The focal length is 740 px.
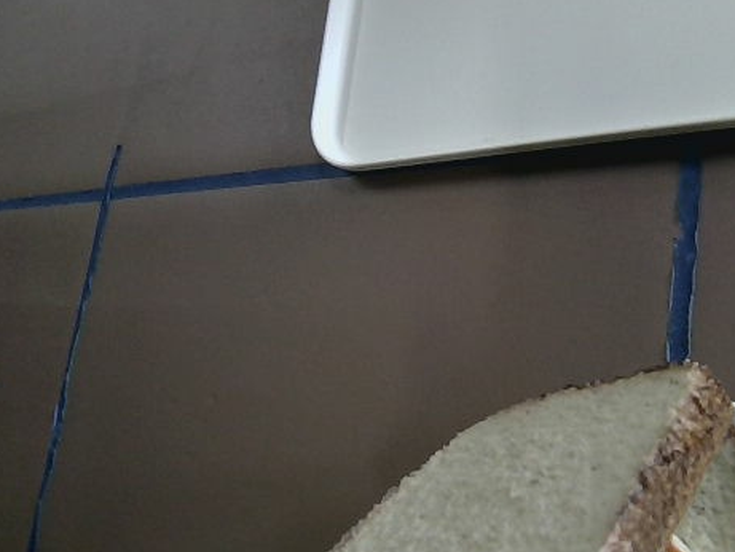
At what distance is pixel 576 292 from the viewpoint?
0.322 m

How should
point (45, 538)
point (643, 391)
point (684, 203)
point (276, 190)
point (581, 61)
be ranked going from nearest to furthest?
point (643, 391)
point (684, 203)
point (581, 61)
point (276, 190)
point (45, 538)

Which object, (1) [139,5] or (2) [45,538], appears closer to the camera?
(2) [45,538]

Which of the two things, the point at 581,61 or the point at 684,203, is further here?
the point at 581,61

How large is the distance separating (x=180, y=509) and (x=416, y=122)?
0.841 feet

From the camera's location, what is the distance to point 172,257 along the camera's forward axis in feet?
1.605

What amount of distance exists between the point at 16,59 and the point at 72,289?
259 mm

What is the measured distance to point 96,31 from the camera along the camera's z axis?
61.5 centimetres

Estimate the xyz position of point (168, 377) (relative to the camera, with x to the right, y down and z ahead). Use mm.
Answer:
(-122, 63, 463)

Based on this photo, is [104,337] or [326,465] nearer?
[326,465]

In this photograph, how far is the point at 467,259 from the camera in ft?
1.179

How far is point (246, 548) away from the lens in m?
0.394

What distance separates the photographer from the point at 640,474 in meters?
0.185

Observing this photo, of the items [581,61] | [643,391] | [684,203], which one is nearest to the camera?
[643,391]

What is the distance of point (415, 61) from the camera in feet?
1.339

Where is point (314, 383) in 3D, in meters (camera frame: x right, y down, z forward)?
(-0.028, 0.058, 0.395)

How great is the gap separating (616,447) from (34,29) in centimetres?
65.1

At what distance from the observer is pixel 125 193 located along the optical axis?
0.537 m

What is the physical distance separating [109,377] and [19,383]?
101mm

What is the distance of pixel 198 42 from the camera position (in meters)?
0.532

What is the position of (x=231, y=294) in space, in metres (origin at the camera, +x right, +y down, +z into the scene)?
(-0.080, 0.011, 0.448)

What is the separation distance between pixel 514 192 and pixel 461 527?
0.655ft

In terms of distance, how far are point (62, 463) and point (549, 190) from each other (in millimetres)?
367
